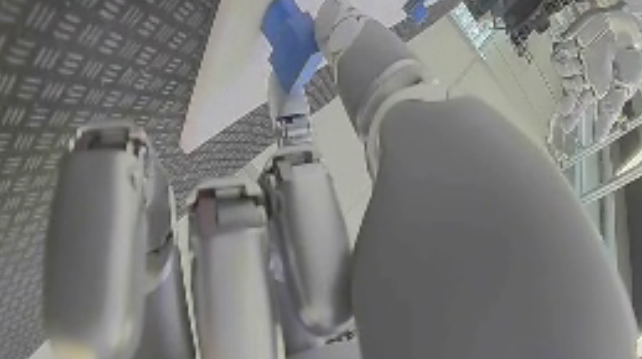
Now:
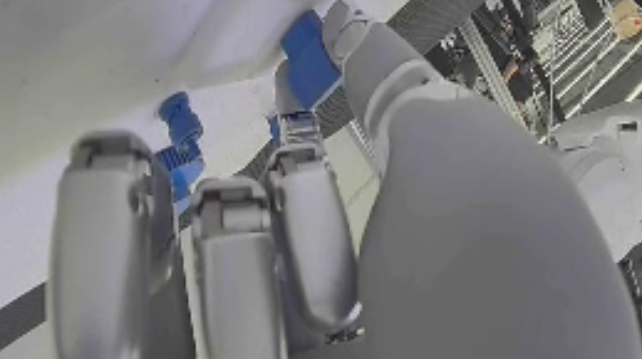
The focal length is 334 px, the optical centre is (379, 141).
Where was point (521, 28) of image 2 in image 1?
out of view
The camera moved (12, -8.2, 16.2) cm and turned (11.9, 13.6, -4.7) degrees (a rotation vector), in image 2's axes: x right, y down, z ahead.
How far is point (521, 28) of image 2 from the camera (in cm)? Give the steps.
Same point in image 1: out of view, so can't triangulate
Estimated depth ≈ 67.9 cm
